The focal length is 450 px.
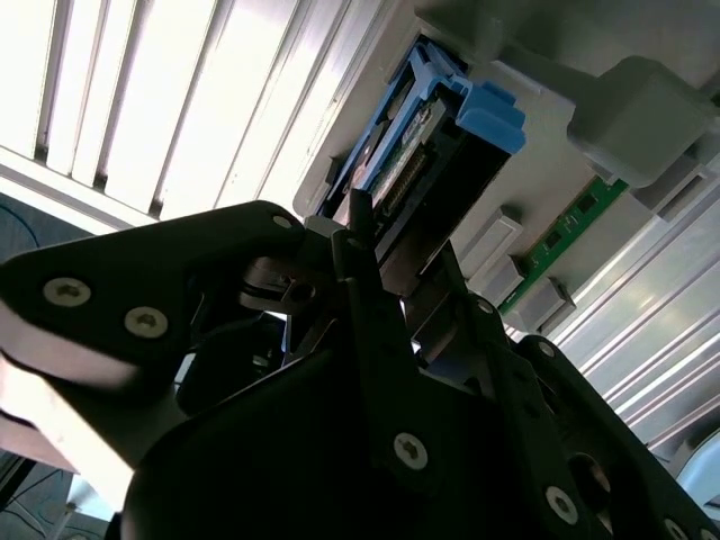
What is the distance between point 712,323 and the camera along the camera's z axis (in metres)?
0.336

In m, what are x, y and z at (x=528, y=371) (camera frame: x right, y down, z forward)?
(0.037, 0.023, 0.097)

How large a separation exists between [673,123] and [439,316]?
86mm

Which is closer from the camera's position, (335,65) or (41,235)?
(335,65)

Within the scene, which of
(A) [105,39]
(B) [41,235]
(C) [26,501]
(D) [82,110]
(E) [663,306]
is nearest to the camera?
(A) [105,39]

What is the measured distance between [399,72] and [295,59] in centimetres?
7.2

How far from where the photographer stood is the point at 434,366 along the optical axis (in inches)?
4.82

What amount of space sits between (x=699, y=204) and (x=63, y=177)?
1.391ft

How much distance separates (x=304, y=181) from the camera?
28.6 centimetres

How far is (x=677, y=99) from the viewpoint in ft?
0.399

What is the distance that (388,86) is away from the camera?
0.242 metres

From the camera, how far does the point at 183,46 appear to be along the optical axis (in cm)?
25.4

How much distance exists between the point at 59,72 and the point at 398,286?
0.857 feet

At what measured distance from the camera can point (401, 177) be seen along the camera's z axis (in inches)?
5.42

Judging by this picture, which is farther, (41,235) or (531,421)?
(41,235)

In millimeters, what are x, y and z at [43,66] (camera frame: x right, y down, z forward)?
(-189, -120, 264)

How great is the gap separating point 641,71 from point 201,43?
0.226 metres

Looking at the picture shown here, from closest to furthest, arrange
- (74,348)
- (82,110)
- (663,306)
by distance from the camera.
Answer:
(74,348) < (82,110) < (663,306)

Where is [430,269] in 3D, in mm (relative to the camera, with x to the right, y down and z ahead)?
(23, 1, 140)

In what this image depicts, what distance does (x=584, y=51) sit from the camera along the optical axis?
9.41 inches

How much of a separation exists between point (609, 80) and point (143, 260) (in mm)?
134

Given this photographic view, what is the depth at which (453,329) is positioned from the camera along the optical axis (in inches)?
4.76

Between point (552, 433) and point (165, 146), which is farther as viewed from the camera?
point (165, 146)
